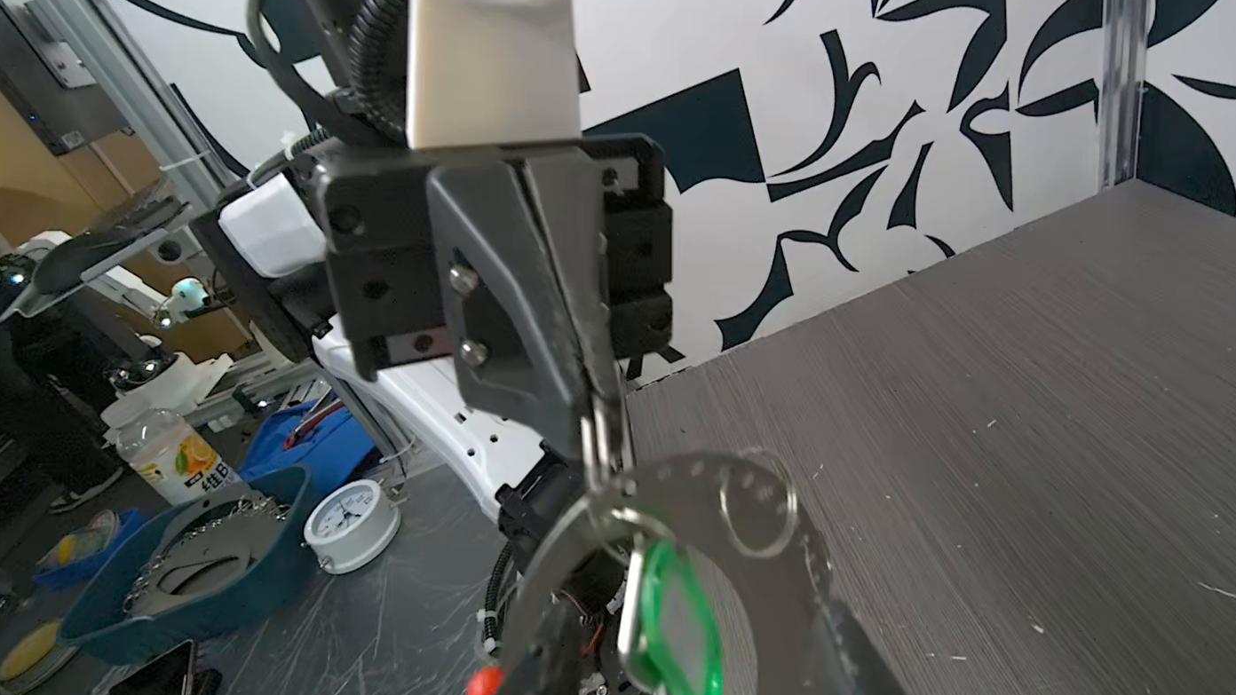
To get the white round clock centred in the shot as soon as possible, should the camera turn left or right?
(a) left
(b) right
a
A puck slides from the bottle near (172, 455) horizontally toward the right border of the image. Will it go over the image's central vertical line?
(a) no
(b) yes
b
